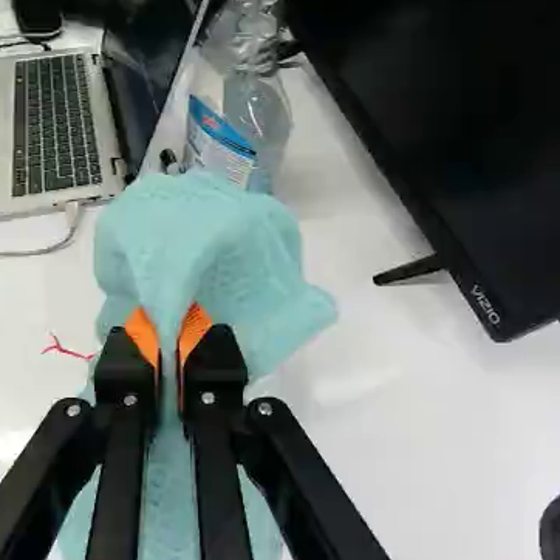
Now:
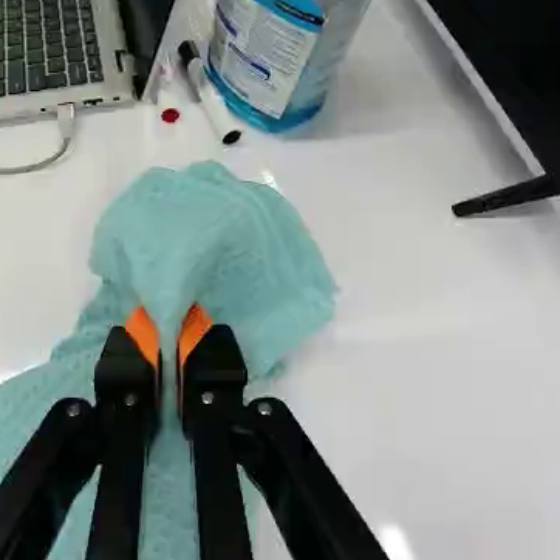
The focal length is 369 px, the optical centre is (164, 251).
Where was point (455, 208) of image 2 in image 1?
[375, 278]
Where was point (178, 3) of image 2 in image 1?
[156, 136]
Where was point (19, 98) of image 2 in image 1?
[36, 196]
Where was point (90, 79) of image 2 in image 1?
[91, 181]
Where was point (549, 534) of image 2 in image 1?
[456, 542]
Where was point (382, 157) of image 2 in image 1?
[318, 238]
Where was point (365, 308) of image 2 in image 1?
[305, 359]
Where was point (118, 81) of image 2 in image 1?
[113, 181]
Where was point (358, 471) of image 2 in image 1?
hidden
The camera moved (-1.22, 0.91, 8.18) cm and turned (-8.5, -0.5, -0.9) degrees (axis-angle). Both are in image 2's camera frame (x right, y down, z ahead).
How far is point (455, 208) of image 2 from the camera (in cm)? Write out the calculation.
Same point in image 1: (375, 278)
Lens distortion: small
With the camera's turn undone = (375, 278) rotated by (8.5, 0.5, 0.9) degrees = (379, 227)
Disparity in x = 379 - 455 = -76 px
Pixels from centre = 379 - 164 = 215 px
Depth = (focal length × move right - pixels from centre × move ahead) / disparity = (369 × (-1.22) - 215 × 8.18) / (-76) = (-450.18 - 1758.7) / (-76) = -2208.88 / (-76) = 29.1 cm
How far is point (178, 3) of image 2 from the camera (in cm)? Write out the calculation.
Same point in image 1: (156, 136)
Lens distortion: small
With the camera's turn undone = (156, 136) rotated by (8.5, 0.5, 0.9) degrees = (161, 72)
Disparity in y = 72 - 3 = 69 px
Pixels from centre = 72 - 251 = -179 px
Depth = (focal length × move down - pixels from centre × move ahead) / disparity = (369 × 0.91 - (-179) × 8.18) / 69 = (335.79 - (-1464.22)) / 69 = 1800.01 / 69 = 26.1 cm
